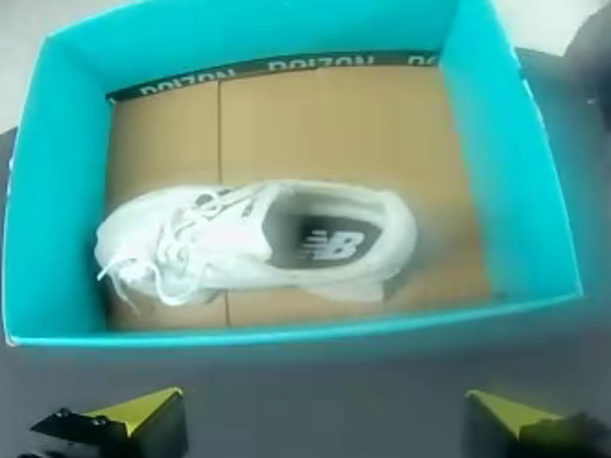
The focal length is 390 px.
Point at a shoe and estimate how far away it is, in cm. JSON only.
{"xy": [179, 246], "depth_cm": 27.9}
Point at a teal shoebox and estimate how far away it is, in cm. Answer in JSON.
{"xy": [298, 19], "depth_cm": 31.8}
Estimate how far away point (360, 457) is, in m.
0.34
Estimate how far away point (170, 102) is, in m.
0.40
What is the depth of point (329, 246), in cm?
31.2
